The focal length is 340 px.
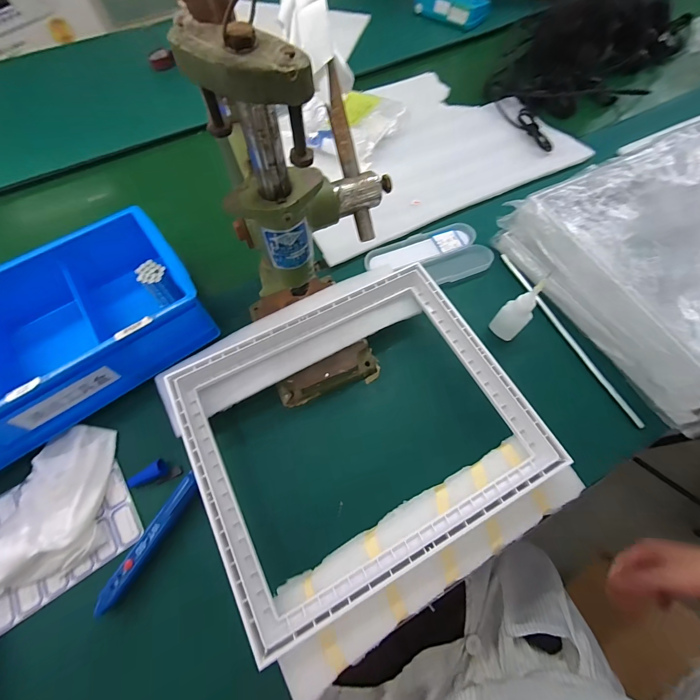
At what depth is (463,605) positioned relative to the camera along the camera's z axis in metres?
0.43

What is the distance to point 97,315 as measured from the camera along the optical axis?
0.47m

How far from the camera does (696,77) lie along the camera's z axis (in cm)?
72.6

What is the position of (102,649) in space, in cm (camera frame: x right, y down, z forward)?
(-27.4, 33.1, 37.1)

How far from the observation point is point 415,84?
2.165ft

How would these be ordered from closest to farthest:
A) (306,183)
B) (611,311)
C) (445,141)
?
(306,183)
(611,311)
(445,141)

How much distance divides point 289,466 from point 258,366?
128 millimetres

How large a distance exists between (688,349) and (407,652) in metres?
0.46

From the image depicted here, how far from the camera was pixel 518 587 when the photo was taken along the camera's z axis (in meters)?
0.45

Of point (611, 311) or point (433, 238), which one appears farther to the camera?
point (433, 238)

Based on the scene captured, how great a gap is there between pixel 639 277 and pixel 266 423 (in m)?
0.49

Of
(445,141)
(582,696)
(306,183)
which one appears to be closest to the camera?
(306,183)

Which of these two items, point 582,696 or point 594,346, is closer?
point 582,696

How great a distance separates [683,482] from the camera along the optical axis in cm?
96.6

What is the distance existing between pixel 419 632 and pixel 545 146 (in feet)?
2.49

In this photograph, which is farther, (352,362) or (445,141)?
(445,141)

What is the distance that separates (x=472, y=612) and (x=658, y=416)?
1.102 ft

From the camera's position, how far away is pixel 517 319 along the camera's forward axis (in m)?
0.41

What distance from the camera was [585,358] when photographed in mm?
435

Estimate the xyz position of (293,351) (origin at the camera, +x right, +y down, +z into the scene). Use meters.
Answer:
(-0.066, 0.002, 0.396)

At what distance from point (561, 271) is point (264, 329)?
0.39 m

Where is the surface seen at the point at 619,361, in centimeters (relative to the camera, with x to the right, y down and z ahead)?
(34.2, 1.5, 42.6)

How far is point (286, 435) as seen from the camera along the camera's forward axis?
1.366ft
